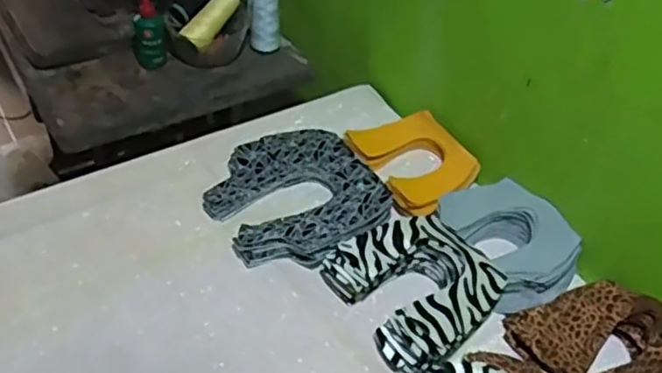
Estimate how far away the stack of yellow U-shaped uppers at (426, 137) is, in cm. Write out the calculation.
Edges: (364, 129), (431, 213)
Actual size ≈ 13.5 cm
Size in pixels = √((431 - 364)² + (213 - 129)²) = 107 px
Focal length ≈ 680 px
Distance = focal length · actual size / size in pixels = 680 · 13.5 / 107 = 85.8 cm
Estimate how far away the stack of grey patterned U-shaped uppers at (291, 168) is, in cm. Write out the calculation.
Edges: (238, 257), (364, 163)
Actual size ≈ 18.4 cm
Size in pixels = √((364 - 238)² + (257 - 163)²) = 157 px
Distance = focal length · actual size / size in pixels = 680 · 18.4 / 157 = 79.7 cm
